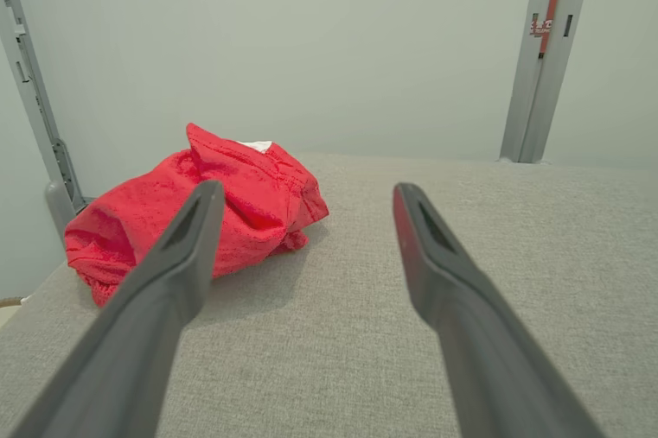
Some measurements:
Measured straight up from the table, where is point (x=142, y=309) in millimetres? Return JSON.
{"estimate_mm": 187}

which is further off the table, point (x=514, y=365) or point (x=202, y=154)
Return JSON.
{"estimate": "point (x=514, y=365)"}

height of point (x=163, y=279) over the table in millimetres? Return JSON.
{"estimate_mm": 188}

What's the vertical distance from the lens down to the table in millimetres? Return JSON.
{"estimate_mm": 240}

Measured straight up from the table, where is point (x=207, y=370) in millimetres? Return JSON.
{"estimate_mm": 0}

